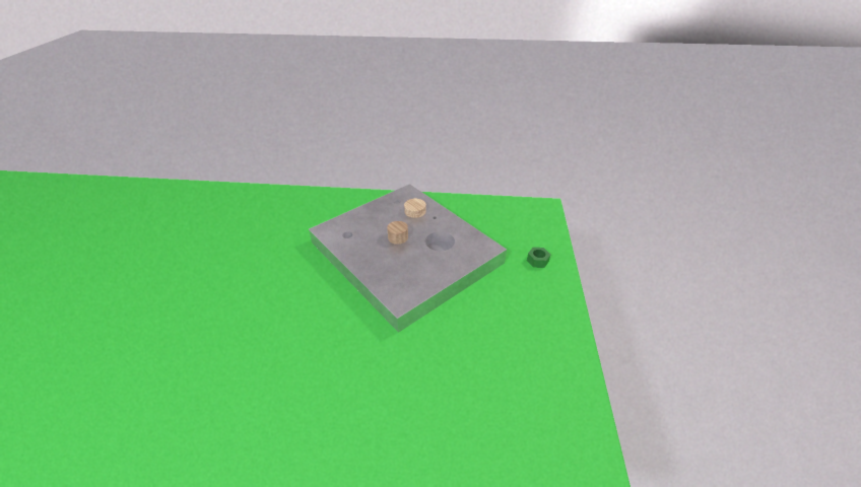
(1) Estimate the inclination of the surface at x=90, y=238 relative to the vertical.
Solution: 90 degrees.
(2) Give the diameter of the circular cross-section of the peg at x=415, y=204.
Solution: 1.2 inches.
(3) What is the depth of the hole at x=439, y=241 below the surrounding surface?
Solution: 0.7 inches.
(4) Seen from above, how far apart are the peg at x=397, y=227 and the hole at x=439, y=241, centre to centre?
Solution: 2.2 inches.
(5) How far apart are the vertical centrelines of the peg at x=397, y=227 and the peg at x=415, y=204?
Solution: 2.4 inches.
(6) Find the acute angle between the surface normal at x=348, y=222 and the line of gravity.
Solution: 0 degrees.
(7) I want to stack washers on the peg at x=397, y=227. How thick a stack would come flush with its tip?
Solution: 0.7 inches.
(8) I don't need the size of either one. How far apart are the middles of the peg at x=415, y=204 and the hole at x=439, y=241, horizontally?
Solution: 2.9 inches.
